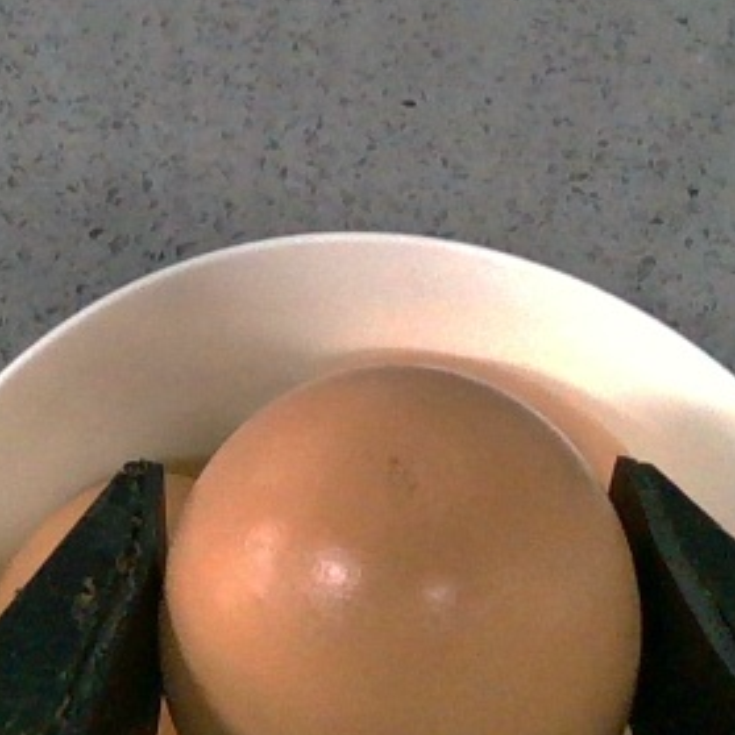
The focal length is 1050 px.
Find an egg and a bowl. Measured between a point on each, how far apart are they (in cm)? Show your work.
Egg: pixel (401, 615), depth ≈ 7.5 cm
Bowl: pixel (151, 372), depth ≈ 13.7 cm
Gap across the image ≈ 2.8 cm
Depth gap = 13.7 − 7.5 = 6.2 cm
Total distance = √(gap across the image² + depth gap²) = √(2.8² + 6.2²) = 6.8 cm
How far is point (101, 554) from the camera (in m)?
0.083
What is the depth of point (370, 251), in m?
0.139
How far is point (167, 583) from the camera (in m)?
0.086
